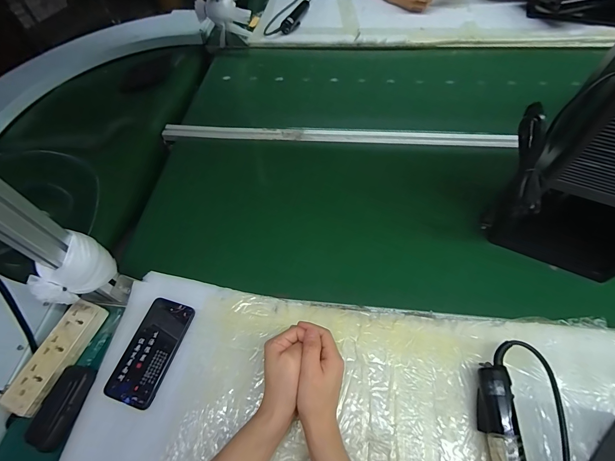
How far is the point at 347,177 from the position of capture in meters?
0.802

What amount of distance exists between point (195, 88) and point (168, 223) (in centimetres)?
48.4

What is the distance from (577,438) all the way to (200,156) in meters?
0.805

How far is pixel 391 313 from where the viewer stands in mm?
516

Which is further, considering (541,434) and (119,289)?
(119,289)

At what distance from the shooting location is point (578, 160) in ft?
1.369

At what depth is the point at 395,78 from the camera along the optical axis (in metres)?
0.915

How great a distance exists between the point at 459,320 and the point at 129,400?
51.7cm

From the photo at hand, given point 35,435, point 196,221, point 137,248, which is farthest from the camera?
point 196,221

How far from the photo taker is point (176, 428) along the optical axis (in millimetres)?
430

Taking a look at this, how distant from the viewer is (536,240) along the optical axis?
67.5cm

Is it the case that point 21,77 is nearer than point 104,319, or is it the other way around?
point 104,319

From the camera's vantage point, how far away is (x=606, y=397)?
442 mm

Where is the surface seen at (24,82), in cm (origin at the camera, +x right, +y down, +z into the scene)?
(-86.4, -44.9, 92.1)

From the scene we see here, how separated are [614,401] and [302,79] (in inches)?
37.28

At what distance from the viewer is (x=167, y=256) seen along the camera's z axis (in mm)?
686

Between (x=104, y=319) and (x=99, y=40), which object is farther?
(x=99, y=40)

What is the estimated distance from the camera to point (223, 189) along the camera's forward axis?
741mm

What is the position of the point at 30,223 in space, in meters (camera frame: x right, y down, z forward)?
(-0.336, -0.009, 0.363)

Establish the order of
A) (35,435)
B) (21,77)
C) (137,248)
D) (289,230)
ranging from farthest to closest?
(21,77) > (289,230) > (137,248) > (35,435)

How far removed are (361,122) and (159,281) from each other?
26.42 inches

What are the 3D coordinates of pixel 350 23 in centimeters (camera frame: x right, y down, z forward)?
(14.3, -69.5, 106.3)

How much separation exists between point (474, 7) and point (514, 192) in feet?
3.315
